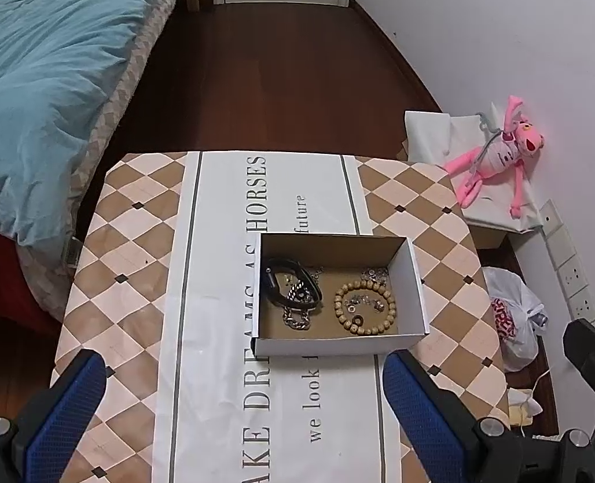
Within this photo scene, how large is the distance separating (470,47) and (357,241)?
1111mm

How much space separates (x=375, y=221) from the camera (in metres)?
0.509

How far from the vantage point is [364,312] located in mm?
427

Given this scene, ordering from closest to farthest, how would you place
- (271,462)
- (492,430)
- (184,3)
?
(492,430) → (271,462) → (184,3)

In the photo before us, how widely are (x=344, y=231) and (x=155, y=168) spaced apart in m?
0.305

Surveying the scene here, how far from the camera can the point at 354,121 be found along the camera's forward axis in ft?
4.499

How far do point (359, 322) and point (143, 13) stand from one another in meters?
0.926

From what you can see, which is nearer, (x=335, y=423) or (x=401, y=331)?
(x=335, y=423)

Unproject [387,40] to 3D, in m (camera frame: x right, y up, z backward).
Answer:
(0.547, 1.126, -1.740)

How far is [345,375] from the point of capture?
38.3cm

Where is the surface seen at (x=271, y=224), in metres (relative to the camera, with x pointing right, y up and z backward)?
(-0.035, 0.023, -0.484)

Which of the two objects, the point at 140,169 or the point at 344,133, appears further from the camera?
the point at 344,133

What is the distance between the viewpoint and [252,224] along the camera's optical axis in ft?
1.578

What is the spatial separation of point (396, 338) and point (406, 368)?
10.30 inches

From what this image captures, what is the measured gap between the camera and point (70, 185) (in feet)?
1.633

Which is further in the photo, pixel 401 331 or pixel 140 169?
pixel 140 169

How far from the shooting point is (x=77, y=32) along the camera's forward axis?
1.848ft

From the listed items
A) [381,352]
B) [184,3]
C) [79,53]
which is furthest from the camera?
[184,3]

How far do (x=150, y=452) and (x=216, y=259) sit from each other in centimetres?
25.1

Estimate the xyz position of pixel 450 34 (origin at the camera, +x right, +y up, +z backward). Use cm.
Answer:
(64.0, 81.0, -114.9)

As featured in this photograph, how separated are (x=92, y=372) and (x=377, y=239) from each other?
359mm

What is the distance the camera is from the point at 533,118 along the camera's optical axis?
2.693 ft

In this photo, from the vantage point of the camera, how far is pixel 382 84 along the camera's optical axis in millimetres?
1564
